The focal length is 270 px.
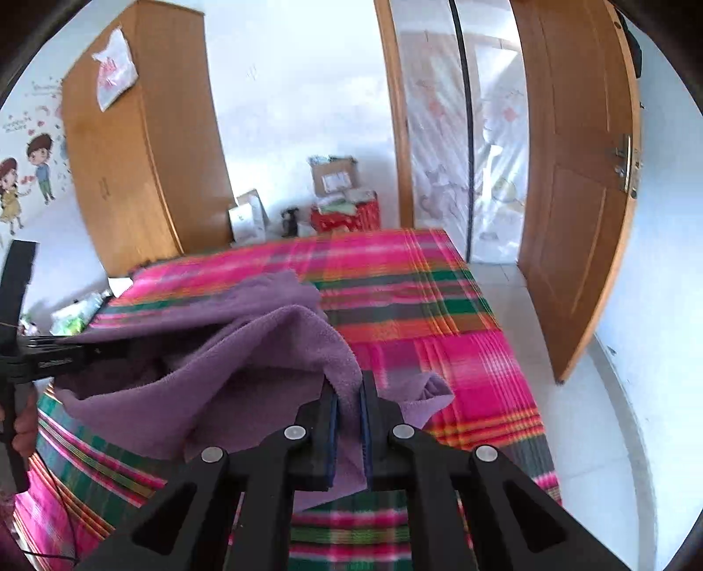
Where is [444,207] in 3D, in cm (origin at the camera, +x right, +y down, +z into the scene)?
(60.5, -63.5, 154.6)

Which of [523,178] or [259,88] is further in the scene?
[523,178]

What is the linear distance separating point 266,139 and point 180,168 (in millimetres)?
492

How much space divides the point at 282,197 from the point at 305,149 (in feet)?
1.026

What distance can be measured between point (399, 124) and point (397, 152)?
0.489 feet

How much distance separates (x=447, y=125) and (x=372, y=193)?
0.718 meters

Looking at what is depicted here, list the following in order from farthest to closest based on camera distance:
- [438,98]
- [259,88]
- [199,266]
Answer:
[438,98] > [259,88] > [199,266]

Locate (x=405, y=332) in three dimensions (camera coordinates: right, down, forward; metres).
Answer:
(0.062, 0.027, 0.293)

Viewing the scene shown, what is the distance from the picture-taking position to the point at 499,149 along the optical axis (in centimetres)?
123.7

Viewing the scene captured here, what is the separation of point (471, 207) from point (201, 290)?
1.626 meters

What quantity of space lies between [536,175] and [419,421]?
166.4 centimetres

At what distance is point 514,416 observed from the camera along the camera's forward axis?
0.618 feet

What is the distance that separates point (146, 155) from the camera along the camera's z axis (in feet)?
2.444

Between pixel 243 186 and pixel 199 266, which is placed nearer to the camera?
pixel 199 266

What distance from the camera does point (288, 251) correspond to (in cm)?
50.8

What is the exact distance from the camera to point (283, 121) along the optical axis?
3.696 feet

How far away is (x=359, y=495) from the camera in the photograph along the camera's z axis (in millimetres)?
162

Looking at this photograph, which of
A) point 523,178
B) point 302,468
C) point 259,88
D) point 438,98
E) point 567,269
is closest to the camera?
point 302,468

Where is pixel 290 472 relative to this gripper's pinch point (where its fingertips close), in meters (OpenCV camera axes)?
(-0.018, 0.009, -0.065)

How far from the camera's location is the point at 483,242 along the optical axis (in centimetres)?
163.1

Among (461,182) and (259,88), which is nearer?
(259,88)

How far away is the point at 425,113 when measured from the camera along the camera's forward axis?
1.207 metres

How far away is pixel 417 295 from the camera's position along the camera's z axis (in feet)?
1.134

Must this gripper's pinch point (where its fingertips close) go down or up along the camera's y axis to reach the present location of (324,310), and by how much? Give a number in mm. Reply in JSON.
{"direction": "up", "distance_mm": 33}

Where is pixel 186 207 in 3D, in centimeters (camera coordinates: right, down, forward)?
(-76.9, -47.6, 104.5)

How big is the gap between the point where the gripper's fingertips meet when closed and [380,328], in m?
0.179

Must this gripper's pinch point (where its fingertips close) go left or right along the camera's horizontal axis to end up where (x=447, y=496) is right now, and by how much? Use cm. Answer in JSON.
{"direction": "right", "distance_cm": 2.3}
